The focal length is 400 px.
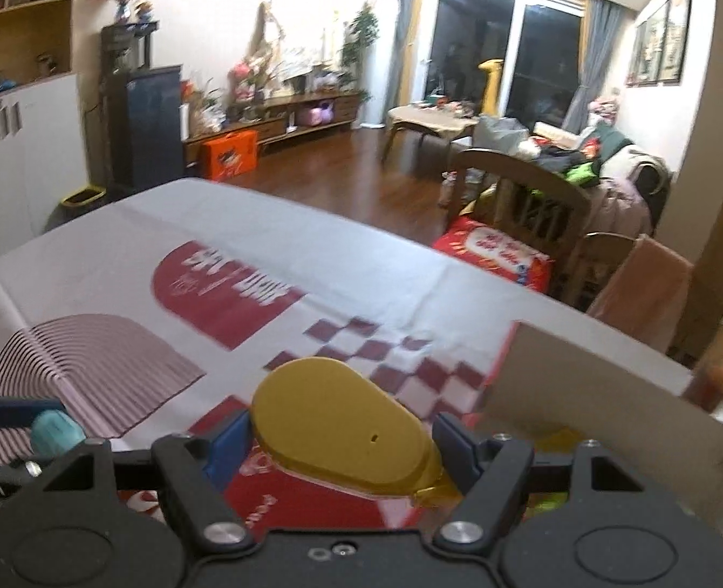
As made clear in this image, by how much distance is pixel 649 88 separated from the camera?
2130mm

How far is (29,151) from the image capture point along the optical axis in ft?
4.654

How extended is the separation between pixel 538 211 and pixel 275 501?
65.26 inches

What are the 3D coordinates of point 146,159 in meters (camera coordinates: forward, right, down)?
(2.115, -1.296, -0.844)

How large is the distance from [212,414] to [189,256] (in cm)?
27.6

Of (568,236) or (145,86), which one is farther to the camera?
(145,86)

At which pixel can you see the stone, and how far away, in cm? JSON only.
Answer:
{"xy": [56, 431], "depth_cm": 15.1}

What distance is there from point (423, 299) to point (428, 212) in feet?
7.456

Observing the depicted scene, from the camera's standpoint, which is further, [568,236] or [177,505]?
[568,236]

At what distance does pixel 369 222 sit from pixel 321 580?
7.993 ft

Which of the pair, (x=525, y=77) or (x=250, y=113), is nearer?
(x=250, y=113)

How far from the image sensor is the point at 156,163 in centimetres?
219.6

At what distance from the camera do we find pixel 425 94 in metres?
4.372

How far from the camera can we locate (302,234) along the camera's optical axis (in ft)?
1.964

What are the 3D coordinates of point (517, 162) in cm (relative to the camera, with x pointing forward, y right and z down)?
(115.0, 48.6, -41.5)

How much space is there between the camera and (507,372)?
1.054 ft

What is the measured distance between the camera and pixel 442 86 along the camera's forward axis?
4.296 m

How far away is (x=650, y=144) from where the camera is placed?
1896 millimetres
